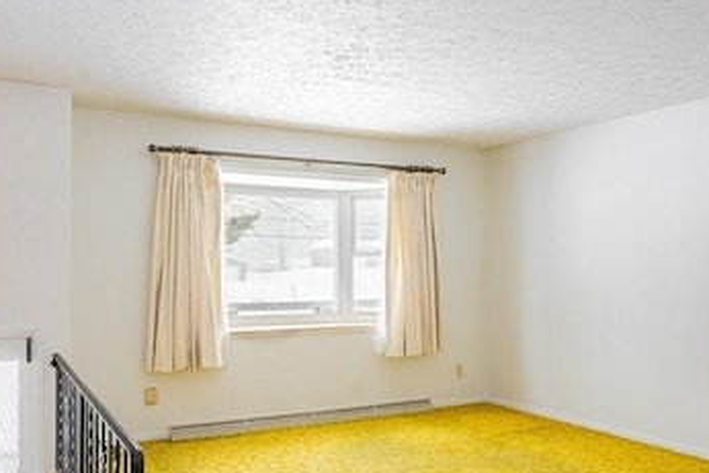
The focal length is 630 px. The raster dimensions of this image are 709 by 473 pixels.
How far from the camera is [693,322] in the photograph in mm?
4631

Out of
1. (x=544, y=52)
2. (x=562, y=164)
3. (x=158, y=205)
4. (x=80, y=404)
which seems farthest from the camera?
(x=562, y=164)

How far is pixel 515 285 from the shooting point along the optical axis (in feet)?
19.2

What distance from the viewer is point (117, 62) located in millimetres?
3285

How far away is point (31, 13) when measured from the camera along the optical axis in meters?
2.61

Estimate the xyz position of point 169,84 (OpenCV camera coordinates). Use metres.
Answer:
(-1.12, -0.91, 3.72)

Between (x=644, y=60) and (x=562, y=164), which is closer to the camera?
(x=644, y=60)

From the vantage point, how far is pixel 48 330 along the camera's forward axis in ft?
11.5

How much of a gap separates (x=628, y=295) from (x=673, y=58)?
6.17ft

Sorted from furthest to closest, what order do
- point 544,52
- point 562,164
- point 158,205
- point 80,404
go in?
point 562,164
point 158,205
point 544,52
point 80,404

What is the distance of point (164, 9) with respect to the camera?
8.71 feet

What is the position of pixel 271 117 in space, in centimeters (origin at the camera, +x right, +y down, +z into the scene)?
(-63, -86, 463)

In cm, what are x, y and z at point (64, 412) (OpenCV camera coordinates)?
(-162, 99, 327)

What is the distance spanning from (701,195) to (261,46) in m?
3.11

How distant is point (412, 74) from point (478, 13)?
0.86 m

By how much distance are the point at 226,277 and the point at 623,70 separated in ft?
9.38

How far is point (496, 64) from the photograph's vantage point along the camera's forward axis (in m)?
3.69

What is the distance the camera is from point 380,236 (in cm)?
562

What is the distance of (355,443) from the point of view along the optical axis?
179 inches

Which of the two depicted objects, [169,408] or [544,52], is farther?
[169,408]

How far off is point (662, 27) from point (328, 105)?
1.90m

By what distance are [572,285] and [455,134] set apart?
1510 millimetres

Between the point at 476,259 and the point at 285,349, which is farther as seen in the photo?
the point at 476,259
